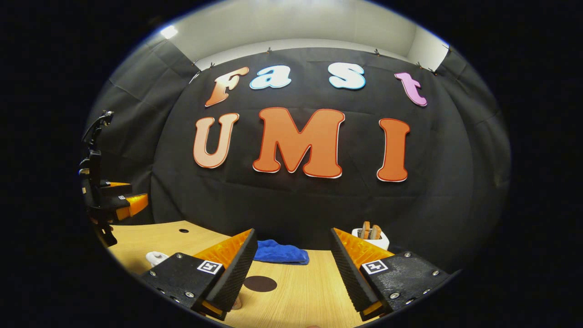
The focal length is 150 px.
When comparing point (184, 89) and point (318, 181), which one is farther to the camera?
point (184, 89)

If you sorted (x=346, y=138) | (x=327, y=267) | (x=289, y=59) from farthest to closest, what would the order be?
(x=289, y=59) → (x=346, y=138) → (x=327, y=267)

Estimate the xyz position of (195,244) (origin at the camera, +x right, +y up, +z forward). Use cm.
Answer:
(-40.4, -35.7, 42.2)

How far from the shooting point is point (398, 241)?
1.520ft

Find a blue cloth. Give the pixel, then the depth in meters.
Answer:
(280, 253), 0.474 meters

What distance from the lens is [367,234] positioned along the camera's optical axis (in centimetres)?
38.4

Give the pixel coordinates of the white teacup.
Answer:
(157, 258)

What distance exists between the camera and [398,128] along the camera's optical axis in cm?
51.1

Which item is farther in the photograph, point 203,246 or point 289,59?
point 289,59

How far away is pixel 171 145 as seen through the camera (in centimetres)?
69.6

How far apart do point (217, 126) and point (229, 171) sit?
299 millimetres

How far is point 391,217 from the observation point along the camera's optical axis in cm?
48.7

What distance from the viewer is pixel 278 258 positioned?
0.436m

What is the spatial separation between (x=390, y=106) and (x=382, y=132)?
0.189 metres

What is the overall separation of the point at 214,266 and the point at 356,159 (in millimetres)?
571

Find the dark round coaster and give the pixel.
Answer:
[259,284]

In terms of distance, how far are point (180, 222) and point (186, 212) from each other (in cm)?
8.7

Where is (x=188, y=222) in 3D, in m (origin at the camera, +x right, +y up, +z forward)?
(-0.602, -0.360, 0.628)

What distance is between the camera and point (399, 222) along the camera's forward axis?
475mm

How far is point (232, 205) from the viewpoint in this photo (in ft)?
1.982
